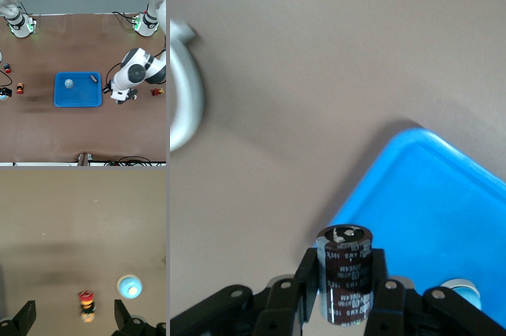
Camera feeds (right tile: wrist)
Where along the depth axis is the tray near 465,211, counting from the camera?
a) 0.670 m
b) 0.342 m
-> b
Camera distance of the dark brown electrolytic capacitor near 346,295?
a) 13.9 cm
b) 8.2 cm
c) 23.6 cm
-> a
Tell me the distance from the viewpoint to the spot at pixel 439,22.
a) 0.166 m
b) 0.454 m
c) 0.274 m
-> c
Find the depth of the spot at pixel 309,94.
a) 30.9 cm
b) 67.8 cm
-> a
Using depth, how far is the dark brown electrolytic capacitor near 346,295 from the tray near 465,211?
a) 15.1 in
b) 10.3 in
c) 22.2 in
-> b
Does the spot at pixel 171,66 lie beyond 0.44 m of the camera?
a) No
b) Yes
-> a
